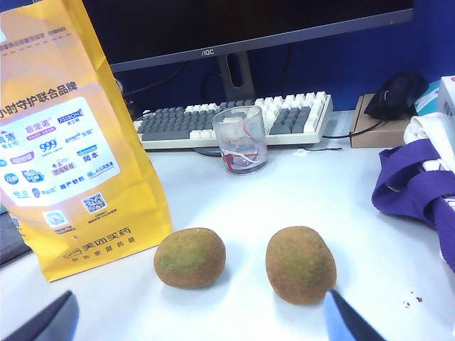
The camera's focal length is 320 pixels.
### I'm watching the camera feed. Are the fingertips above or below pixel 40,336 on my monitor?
above

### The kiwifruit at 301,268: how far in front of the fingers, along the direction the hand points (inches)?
about 4.7 in

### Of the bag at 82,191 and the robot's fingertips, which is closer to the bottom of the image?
the robot's fingertips

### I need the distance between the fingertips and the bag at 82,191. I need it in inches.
about 10.7 in

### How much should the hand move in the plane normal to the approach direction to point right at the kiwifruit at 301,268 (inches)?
right by 2.5 in, down by 4.8 in

